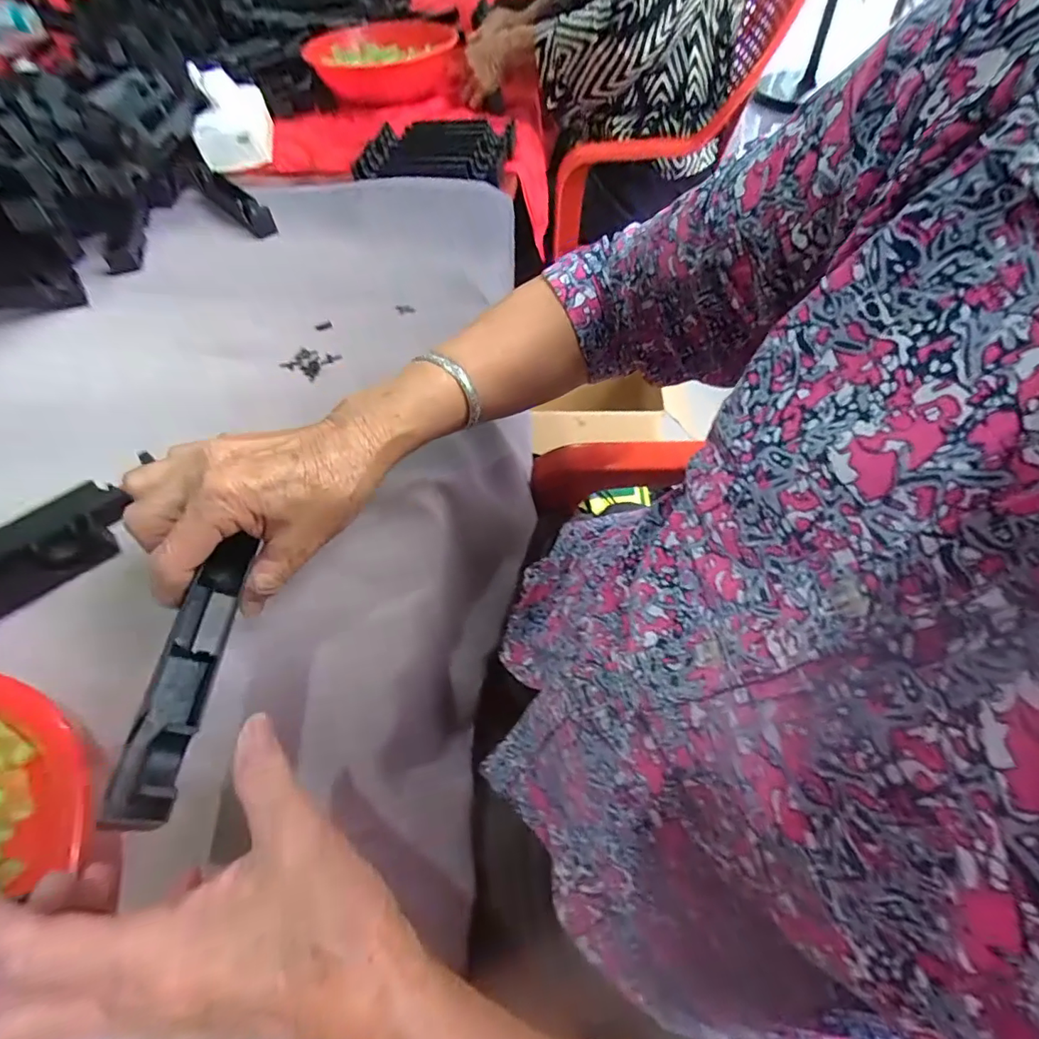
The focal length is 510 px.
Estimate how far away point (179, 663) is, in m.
0.250
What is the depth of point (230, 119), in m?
0.680
